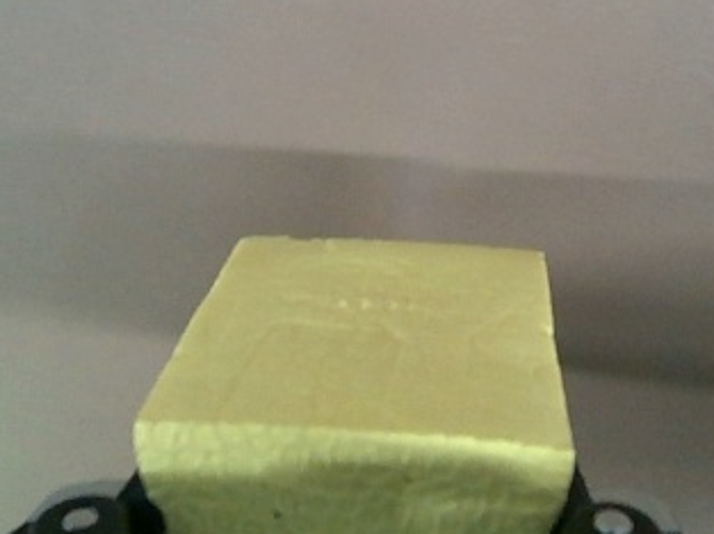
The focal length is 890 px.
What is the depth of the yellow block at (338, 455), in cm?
11.7
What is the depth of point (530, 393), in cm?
12.2
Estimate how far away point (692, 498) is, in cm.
27.1
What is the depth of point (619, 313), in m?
0.243
